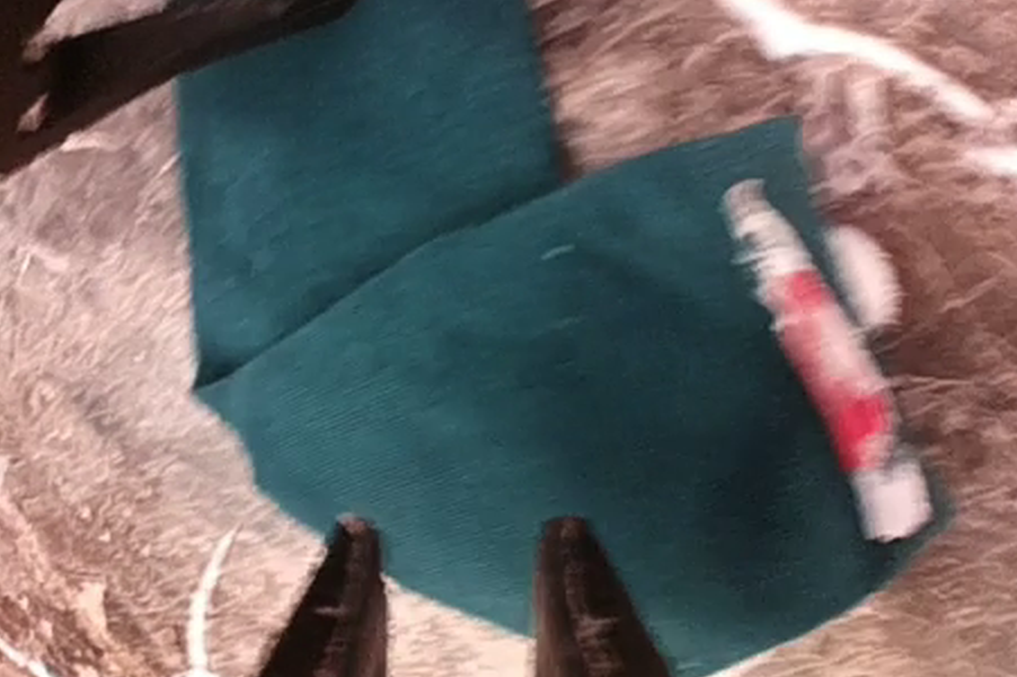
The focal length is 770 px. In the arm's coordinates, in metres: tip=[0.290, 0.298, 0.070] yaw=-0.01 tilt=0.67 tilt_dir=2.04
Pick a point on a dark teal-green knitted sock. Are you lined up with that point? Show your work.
Dark teal-green knitted sock: pixel (461, 348)
Where the gripper would land if lowered straight down: (550, 478)
Error right in the image ≈ -0.013 m
Error up in the image ≈ 0.020 m
Image right, in the arm's axes = (cos(yaw), sin(yaw)) = (cos(-0.01), sin(-0.01)) = (1.000, -0.010)
Image up, in the arm's axes = (-sin(yaw), cos(yaw)) = (0.010, 1.000)
Move = error right · image right + error up · image up = -0.013 · (1.000, -0.010) + 0.020 · (0.010, 1.000) = (-0.013, 0.020) m
Target = tip + move = (0.290, 0.298) + (-0.013, 0.020) = (0.277, 0.318) m
Length of the move = √((-0.013)² + 0.020²) = 0.024 m
Lined up (within 0.02 m)? 0.024 ≥ 0.02, so no
